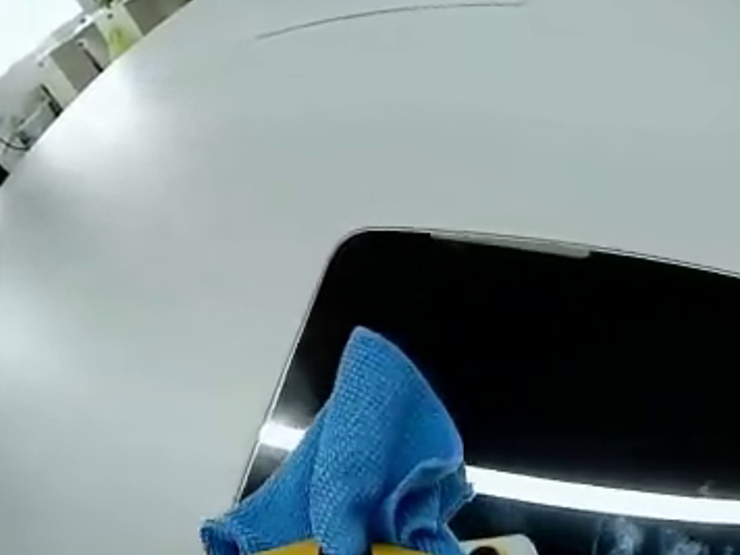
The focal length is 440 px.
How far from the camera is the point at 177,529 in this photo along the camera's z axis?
0.14 meters

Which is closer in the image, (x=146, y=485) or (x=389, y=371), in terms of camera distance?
(x=389, y=371)

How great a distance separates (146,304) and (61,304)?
0.10m

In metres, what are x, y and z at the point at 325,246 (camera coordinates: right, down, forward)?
(-0.022, -0.016, 0.215)

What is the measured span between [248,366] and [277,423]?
0.112ft

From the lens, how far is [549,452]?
12.8 centimetres

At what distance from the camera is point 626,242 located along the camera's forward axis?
0.573 feet

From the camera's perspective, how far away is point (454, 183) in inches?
8.67

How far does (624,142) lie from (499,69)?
0.11m

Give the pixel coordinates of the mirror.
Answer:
(632, 404)

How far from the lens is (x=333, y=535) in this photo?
0.09 meters

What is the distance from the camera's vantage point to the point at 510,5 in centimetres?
36.6

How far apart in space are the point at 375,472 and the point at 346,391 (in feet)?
0.08

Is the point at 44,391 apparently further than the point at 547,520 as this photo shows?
Yes

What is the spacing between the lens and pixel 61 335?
0.24m

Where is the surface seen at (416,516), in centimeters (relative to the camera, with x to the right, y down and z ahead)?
(1.4, 6.2, 10.2)

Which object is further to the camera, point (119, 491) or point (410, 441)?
point (119, 491)

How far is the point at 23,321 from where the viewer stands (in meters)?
0.26
